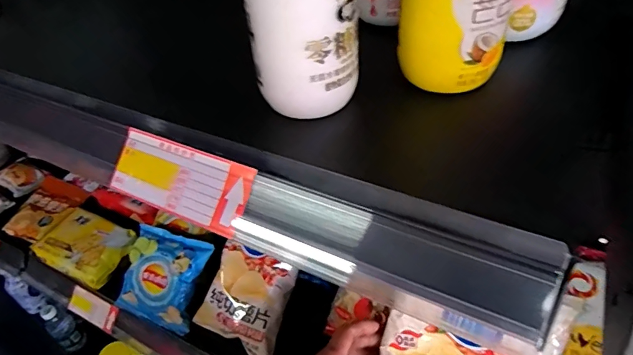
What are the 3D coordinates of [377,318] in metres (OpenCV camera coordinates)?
(0.071, 0.166, 0.520)

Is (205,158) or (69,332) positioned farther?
(69,332)

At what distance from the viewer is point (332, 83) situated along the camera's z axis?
232 mm

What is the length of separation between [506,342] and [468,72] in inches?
12.41

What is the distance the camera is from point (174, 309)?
577 mm

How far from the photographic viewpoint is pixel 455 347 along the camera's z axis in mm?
462

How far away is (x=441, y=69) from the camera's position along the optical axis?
0.244 m

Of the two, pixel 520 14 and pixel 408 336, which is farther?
pixel 408 336

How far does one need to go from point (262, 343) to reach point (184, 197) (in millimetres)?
353

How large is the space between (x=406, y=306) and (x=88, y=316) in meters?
0.470

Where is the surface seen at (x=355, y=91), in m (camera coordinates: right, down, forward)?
(0.023, -0.051, 0.258)

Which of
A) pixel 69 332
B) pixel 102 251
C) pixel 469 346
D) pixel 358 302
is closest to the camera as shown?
pixel 469 346

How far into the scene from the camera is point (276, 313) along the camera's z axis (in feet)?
1.776

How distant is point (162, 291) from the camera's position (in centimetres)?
58.2

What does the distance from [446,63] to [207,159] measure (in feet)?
0.466

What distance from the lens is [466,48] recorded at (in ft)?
0.763

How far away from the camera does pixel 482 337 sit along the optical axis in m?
0.451

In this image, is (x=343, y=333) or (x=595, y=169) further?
(x=343, y=333)

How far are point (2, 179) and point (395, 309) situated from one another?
73.9cm

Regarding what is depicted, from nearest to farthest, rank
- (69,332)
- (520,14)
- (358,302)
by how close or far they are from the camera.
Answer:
(520,14)
(358,302)
(69,332)

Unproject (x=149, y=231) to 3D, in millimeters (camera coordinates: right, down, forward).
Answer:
(-239, 78, 619)

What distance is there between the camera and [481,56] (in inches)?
9.35

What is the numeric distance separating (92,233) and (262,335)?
1.032 feet
